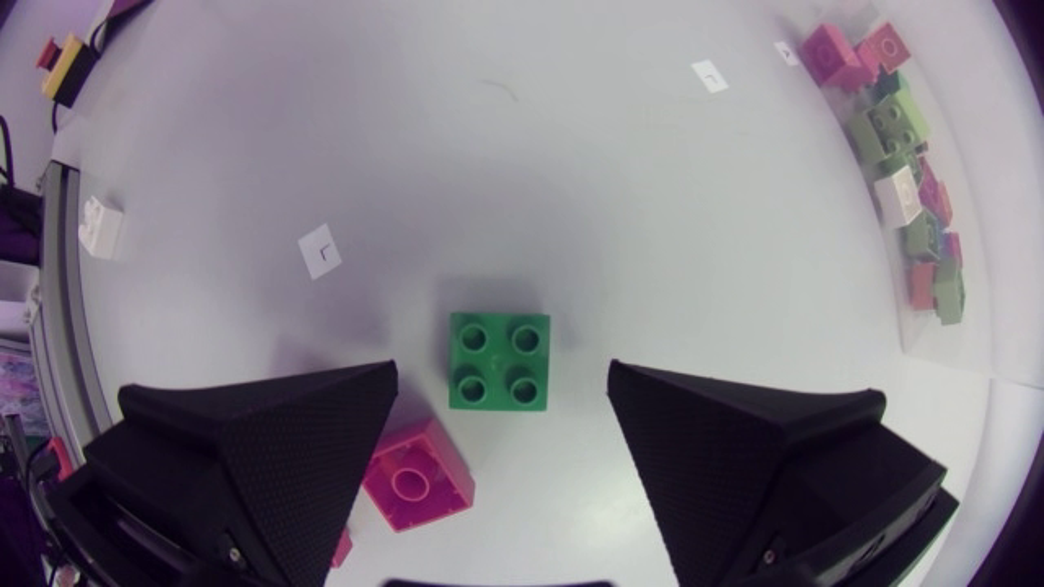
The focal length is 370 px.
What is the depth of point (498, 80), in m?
0.143
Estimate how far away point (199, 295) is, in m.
0.132
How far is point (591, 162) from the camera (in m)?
0.141
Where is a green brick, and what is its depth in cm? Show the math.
Location: (499, 359)
Opposite edges: (449, 361), (548, 361)
Size in the image = 548 − 449 = 99 px
True size ≈ 3.1 cm
Depth = focal length × true size / size in the image = 370 × 3.1 / 99 = 11.6 cm
